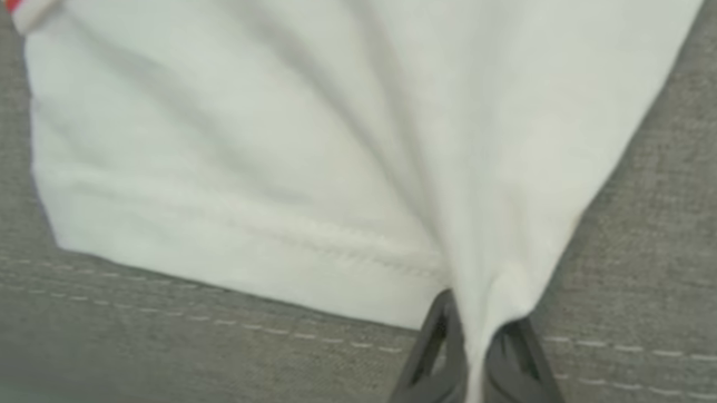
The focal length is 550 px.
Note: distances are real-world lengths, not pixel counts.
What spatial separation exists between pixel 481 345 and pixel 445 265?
18 mm

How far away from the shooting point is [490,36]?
0.089 metres

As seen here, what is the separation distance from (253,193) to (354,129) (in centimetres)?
2.4

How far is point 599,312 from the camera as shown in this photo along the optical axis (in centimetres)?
9.0

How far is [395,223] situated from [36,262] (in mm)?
89

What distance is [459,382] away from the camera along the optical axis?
75 mm

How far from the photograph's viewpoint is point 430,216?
9.5 cm

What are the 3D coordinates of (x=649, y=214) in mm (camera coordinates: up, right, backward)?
(-2, 47, -85)

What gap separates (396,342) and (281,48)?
0.060m

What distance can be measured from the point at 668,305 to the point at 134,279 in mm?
109

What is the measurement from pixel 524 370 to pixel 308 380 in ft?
0.187

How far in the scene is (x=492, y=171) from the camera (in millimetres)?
89

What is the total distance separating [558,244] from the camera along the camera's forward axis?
0.287 feet

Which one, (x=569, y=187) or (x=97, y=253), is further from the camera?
(x=97, y=253)

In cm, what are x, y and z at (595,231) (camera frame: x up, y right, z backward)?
(-0.5, 4.0, -8.8)

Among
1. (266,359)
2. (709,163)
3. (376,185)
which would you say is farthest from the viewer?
(266,359)

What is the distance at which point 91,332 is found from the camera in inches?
5.55

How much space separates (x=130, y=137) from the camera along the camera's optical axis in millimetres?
118

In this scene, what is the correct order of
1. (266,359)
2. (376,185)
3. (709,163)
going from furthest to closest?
(266,359) > (376,185) > (709,163)

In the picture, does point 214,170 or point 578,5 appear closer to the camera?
point 578,5

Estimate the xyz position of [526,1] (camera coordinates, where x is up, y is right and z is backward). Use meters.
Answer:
(0.032, 0.026, -0.087)

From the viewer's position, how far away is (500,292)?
86mm
